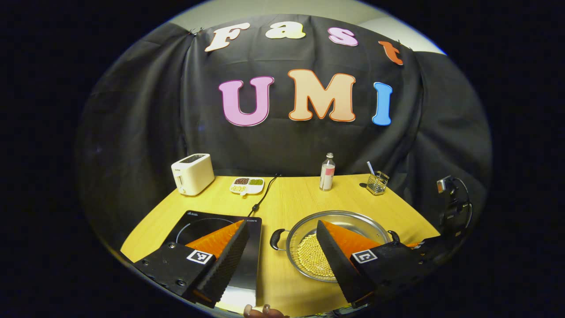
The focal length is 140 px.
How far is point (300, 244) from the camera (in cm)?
29.2
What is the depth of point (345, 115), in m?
0.615
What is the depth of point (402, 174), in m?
0.698
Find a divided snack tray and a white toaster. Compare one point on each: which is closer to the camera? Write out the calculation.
Divided snack tray: at (247, 185), depth ≈ 63.5 cm
White toaster: at (192, 174), depth ≈ 51.2 cm
Depths: 51.2 < 63.5
Closer: white toaster
